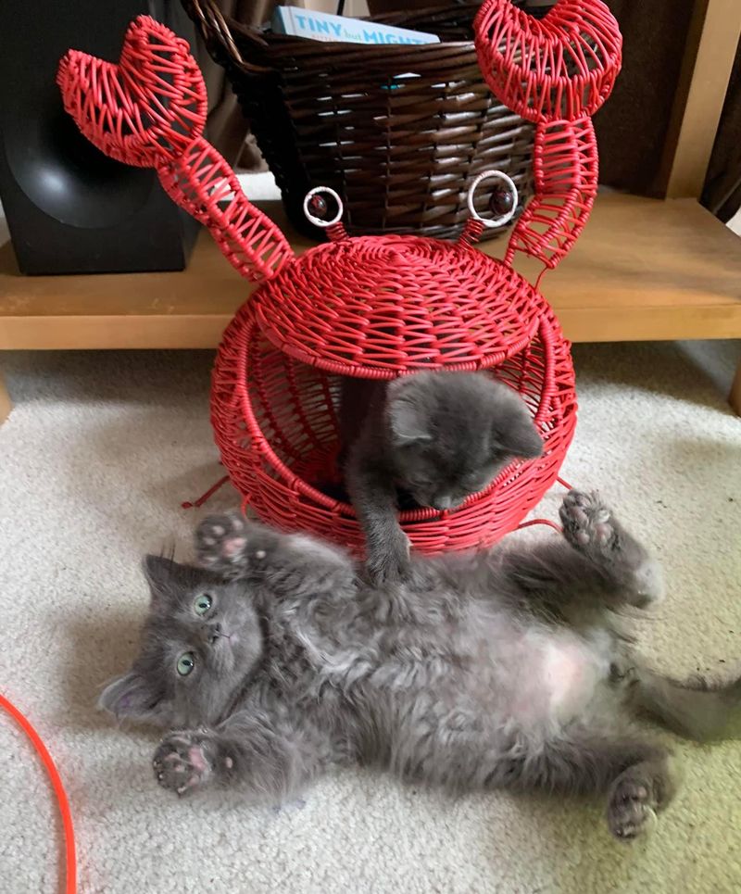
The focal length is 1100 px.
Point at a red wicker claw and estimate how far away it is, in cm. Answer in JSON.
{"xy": [169, 138], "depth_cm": 76.2}
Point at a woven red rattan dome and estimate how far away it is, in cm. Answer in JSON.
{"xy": [397, 308], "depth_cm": 76.9}
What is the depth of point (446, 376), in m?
0.747
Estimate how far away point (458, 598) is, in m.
0.759
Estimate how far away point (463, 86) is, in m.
0.939
